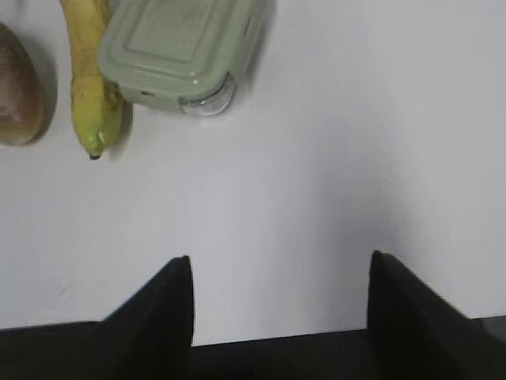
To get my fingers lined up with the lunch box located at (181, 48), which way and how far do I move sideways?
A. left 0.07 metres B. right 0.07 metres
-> A.
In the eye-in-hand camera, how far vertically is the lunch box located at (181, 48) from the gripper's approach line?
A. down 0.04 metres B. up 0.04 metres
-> B.
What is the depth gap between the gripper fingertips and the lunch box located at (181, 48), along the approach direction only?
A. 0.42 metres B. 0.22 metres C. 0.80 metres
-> B.
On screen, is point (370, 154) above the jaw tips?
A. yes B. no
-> A.
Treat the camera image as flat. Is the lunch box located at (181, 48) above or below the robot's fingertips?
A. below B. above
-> B.
